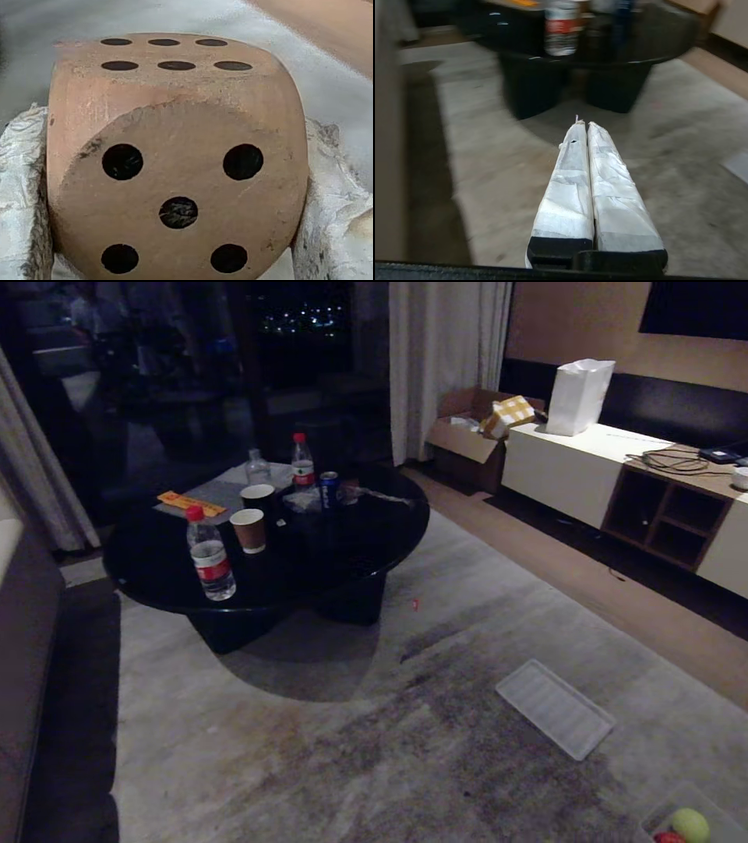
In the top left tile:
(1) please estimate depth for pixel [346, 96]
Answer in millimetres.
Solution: 1151
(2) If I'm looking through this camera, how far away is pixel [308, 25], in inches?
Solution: 53.8
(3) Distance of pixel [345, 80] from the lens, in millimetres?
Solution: 1192
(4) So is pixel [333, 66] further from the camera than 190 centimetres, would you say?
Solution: no
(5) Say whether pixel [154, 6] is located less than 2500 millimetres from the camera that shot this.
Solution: yes
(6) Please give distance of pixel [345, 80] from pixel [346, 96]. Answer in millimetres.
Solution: 58
